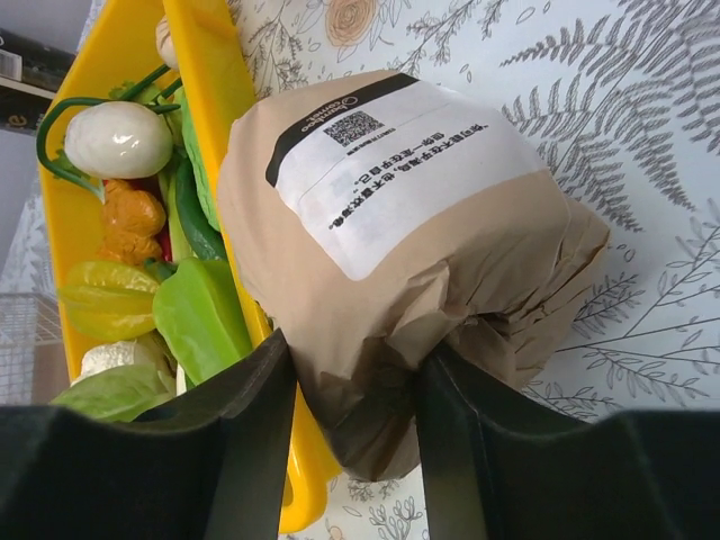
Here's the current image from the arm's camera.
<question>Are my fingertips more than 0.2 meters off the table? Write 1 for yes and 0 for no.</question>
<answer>0</answer>
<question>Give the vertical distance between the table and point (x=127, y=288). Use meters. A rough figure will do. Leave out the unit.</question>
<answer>0.06</answer>
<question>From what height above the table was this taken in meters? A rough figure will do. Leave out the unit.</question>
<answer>0.20</answer>
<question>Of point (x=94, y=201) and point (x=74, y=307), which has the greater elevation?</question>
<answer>point (x=74, y=307)</answer>
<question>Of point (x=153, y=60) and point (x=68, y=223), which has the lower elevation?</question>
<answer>point (x=153, y=60)</answer>
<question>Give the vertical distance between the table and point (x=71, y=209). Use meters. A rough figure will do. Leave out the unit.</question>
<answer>0.05</answer>
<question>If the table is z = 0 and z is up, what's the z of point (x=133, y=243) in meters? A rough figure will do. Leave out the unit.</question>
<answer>0.04</answer>
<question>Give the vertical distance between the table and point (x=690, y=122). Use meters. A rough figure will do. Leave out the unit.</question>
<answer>0.00</answer>
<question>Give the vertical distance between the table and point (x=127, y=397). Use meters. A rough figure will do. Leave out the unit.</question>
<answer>0.08</answer>
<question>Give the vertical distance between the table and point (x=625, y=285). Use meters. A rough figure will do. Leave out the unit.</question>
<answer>0.00</answer>
